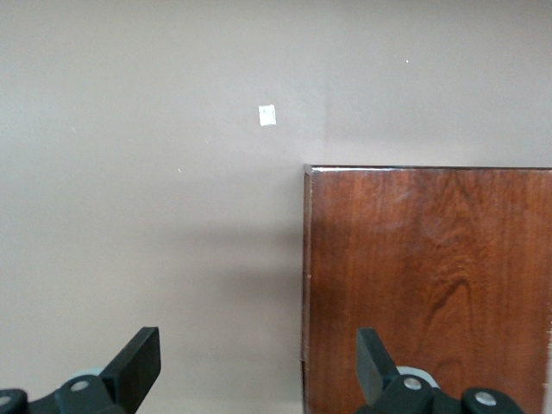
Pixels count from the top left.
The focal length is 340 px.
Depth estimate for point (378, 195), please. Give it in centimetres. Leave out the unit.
33.0
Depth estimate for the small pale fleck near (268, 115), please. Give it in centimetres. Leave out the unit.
52.7
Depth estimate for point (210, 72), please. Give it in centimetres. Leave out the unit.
52.0
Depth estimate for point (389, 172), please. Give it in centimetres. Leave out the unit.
32.7
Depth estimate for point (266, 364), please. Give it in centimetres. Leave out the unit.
58.6
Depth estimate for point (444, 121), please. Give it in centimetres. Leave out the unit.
52.0
